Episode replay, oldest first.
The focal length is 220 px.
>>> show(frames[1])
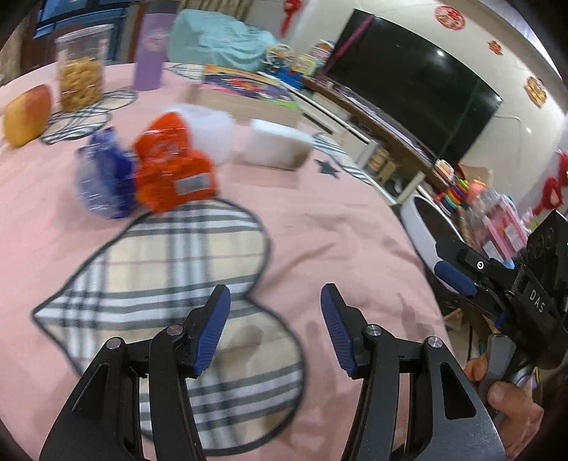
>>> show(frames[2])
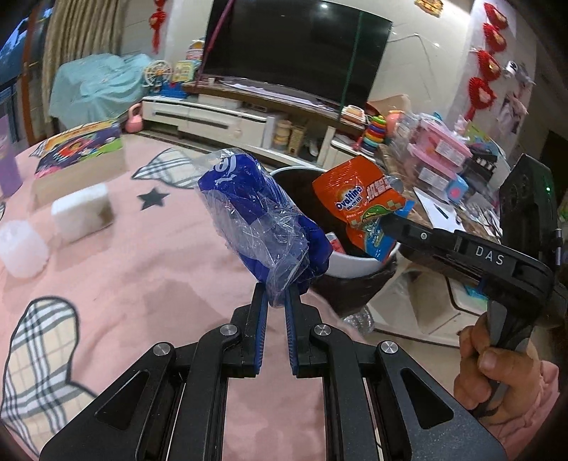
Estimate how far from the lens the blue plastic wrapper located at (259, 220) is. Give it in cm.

11.0

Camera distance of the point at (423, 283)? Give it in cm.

68.6

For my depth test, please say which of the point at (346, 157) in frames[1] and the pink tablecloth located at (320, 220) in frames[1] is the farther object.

point at (346, 157) in frames[1]

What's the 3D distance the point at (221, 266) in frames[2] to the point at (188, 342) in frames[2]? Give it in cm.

8.3

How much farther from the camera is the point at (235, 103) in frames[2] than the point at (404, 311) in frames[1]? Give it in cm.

104.1

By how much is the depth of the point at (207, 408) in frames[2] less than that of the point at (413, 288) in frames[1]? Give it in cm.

18.0

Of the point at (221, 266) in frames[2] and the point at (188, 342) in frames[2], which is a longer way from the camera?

point at (221, 266) in frames[2]

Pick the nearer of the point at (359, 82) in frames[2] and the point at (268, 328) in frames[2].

point at (268, 328) in frames[2]

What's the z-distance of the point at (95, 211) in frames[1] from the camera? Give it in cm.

12.4

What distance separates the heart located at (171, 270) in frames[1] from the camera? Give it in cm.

14.1

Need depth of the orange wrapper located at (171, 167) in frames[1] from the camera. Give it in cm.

14.8

